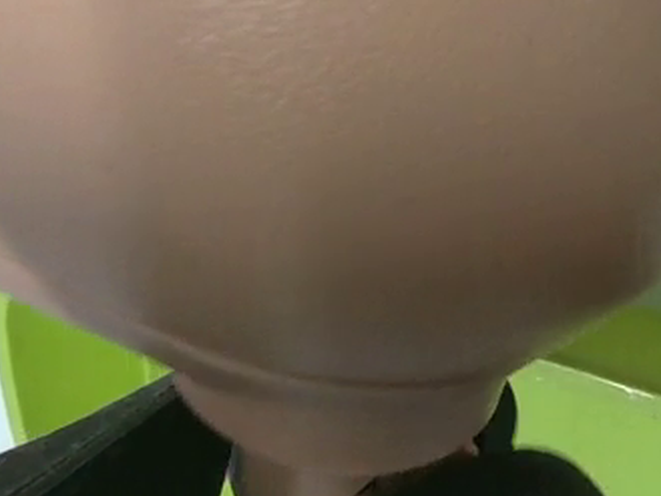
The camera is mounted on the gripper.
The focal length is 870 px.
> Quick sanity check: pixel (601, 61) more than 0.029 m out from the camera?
Yes.
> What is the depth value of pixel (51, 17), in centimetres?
7.6 cm.
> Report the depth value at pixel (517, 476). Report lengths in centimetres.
12.0 cm.
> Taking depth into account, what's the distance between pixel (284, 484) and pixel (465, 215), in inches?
2.2 in.
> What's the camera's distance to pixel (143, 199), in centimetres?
8.3 cm.
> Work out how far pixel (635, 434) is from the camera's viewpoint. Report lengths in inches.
13.2 in.
